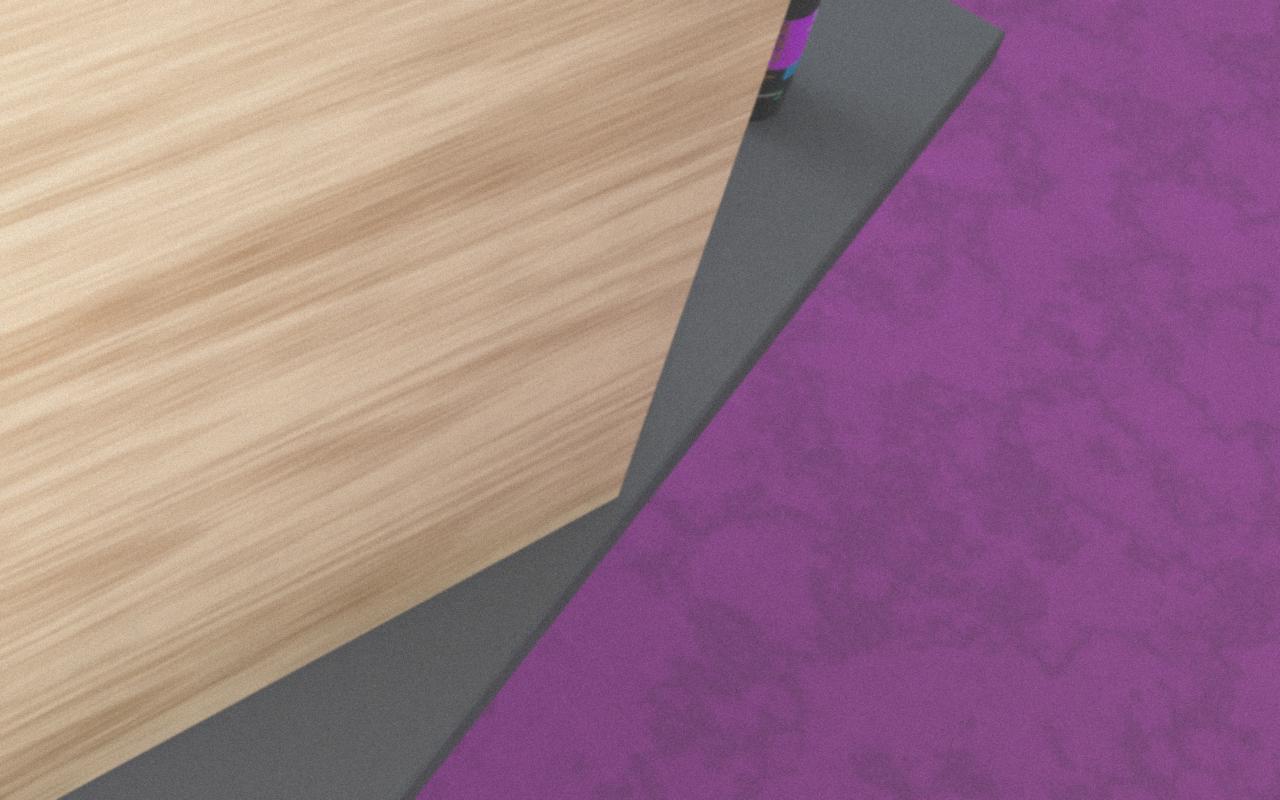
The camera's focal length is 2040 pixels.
Of the spot at pixel (539, 523) and the spot at pixel (686, 195), the lower depth value goes to the spot at pixel (686, 195).
Of the spot at pixel (707, 285) and the spot at pixel (140, 631), the lower depth value goes to the spot at pixel (140, 631).
The spot at pixel (193, 612) and the spot at pixel (539, 523) are 20 cm apart.
In the real scene, the spot at pixel (686, 195) and the spot at pixel (707, 285) are separated by 28 cm, point to point.
The spot at pixel (140, 631) and the spot at pixel (640, 353) are 23 cm apart.
The camera is separated from the spot at pixel (149, 748) by 83 cm.
From where the picture was taken, the spot at pixel (640, 353) is about 85 cm away.
The camera's distance to the spot at pixel (193, 612) comes out to 77 cm.
